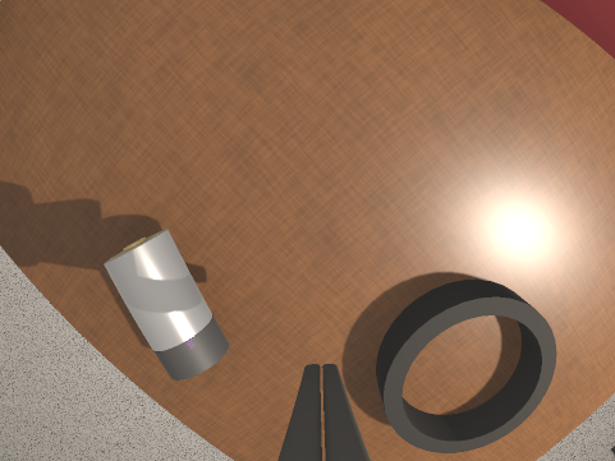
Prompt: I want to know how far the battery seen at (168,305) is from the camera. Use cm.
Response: 15.8

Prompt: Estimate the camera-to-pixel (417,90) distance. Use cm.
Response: 16.8

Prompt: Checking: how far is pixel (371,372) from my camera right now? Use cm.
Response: 19.9

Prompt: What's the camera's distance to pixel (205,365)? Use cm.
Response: 16.4

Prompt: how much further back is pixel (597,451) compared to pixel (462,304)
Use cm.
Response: 103.0

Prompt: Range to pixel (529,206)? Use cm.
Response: 17.9

